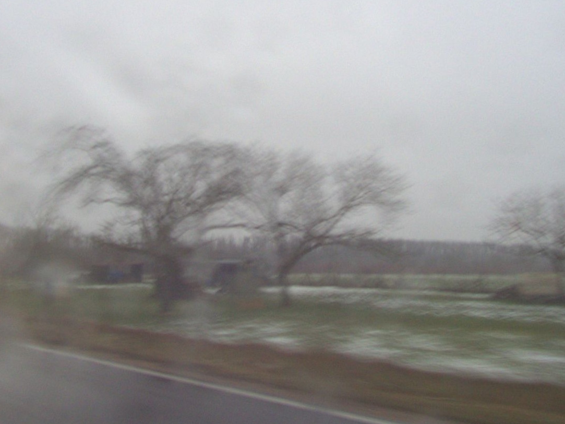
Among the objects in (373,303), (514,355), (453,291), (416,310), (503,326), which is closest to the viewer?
(514,355)

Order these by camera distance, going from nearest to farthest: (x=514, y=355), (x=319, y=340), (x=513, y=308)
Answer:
(x=514, y=355) < (x=319, y=340) < (x=513, y=308)

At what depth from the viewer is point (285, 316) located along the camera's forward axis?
24.3 metres

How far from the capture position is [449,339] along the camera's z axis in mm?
16498

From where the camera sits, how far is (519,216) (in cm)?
3840

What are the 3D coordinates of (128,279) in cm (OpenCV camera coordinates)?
(-1707, 726, 5602)

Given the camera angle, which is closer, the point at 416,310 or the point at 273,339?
the point at 273,339

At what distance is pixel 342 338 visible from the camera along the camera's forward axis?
646 inches

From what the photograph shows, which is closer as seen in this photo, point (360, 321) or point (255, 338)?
point (255, 338)

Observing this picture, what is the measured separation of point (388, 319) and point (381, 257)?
22.8 feet

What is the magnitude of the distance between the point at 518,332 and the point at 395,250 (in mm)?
8222

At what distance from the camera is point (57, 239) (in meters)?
71.0

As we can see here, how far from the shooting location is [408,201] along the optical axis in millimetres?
29108

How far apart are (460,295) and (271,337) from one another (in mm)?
32012

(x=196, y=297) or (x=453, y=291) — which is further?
(x=453, y=291)

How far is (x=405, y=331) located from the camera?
18411mm

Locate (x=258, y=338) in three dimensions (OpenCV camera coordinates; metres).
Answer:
(-0.75, 3.76, 15.72)

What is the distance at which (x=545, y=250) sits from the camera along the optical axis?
36938 mm

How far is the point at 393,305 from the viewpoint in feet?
110

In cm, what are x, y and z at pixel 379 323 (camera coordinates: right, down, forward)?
(399, 454, 2194)

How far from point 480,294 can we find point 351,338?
32.3m

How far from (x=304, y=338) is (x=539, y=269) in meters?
25.3

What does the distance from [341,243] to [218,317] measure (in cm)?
1064
